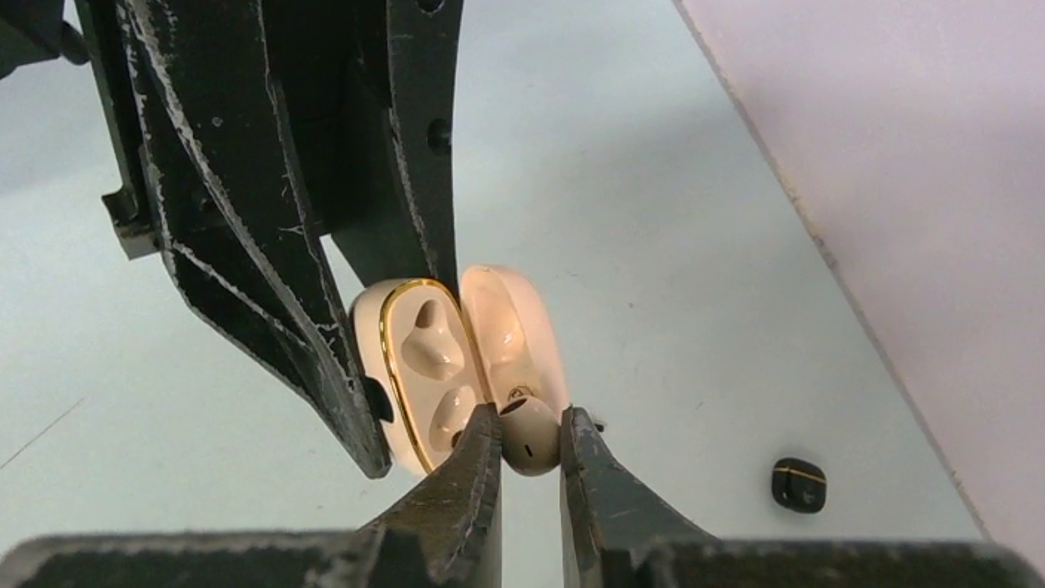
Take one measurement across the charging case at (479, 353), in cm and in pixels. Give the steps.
True size ≈ 4.3 cm
Endpoints: (379, 386), (553, 330)
Size in pixels = √((553 - 379)² + (386 - 330)²) = 183 px
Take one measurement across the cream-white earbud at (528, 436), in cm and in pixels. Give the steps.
True size ≈ 1.7 cm
Endpoints: (527, 474), (530, 395)
Size in pixels = √((530 - 527)² + (474 - 395)²) = 79 px
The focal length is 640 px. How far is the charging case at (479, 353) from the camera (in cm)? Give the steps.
Distance = focal length × true size / size in pixels = 640 × 4.3 / 183 = 15.0 cm
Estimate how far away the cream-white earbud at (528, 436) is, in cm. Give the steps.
Distance = focal length × true size / size in pixels = 640 × 1.7 / 79 = 13.8 cm
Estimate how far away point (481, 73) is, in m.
0.549
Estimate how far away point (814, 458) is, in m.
0.590
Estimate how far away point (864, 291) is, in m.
0.668
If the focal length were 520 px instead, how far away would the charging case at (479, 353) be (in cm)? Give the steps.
Distance = focal length × true size / size in pixels = 520 × 4.3 / 183 = 12.2 cm
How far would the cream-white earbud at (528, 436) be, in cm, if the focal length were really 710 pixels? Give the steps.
Distance = focal length × true size / size in pixels = 710 × 1.7 / 79 = 15.3 cm
